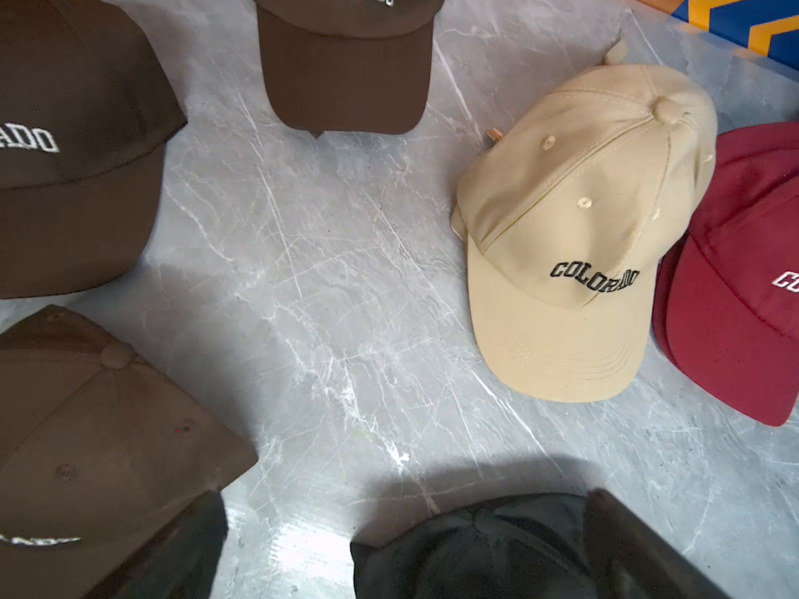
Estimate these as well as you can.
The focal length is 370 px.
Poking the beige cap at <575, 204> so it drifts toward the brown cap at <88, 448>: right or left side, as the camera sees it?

right

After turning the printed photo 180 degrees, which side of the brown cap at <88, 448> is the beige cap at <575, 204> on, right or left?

left

